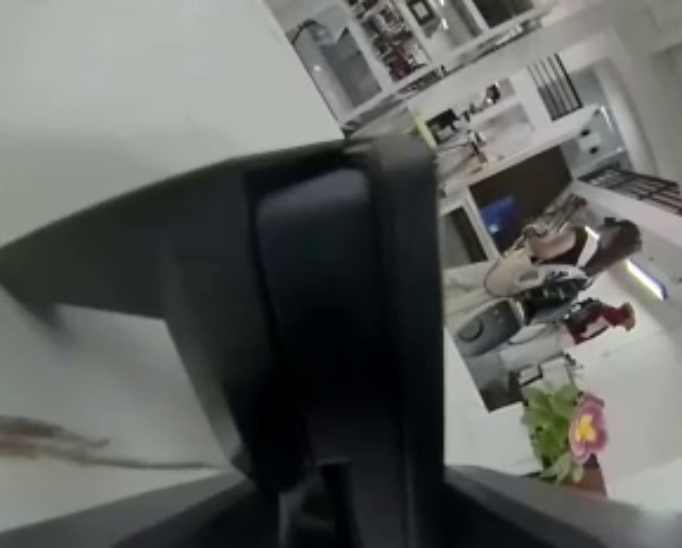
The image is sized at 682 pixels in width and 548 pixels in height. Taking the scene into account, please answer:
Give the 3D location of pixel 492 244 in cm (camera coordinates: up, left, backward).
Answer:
(24.4, -119.5, -269.8)

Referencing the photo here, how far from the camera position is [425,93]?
9.294 ft

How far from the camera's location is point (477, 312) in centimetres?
197.9

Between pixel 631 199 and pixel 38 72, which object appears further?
pixel 631 199

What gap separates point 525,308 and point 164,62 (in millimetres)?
2117

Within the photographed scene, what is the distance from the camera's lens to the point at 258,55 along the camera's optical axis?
1.044 ft

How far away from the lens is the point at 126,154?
15.3 cm

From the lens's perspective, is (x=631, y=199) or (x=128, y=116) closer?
(x=128, y=116)

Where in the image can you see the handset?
(350,315)

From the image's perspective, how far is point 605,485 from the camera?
2607 mm

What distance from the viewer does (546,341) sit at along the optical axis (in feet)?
12.12

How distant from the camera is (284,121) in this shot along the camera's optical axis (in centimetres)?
31.2

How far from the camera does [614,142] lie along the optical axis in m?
7.75

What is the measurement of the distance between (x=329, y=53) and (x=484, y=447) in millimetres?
3654

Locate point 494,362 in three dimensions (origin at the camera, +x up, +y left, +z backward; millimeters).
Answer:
(-991, -1742, -3764)

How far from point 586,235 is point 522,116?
22.888 feet

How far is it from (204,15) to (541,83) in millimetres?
9070

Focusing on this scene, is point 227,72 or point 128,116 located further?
point 227,72
